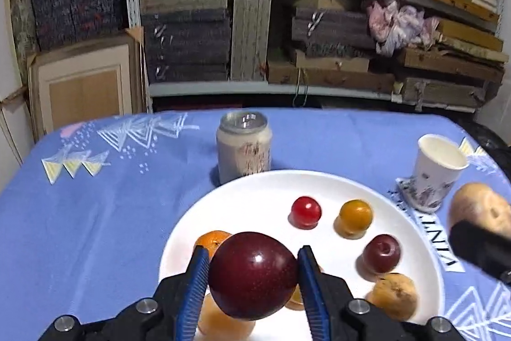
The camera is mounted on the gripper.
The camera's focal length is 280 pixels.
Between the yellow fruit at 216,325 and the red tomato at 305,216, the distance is 5.7 in.
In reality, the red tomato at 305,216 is 1.3 in wide.
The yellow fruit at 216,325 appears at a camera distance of 7.4 in.
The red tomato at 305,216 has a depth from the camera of 11.2 in.
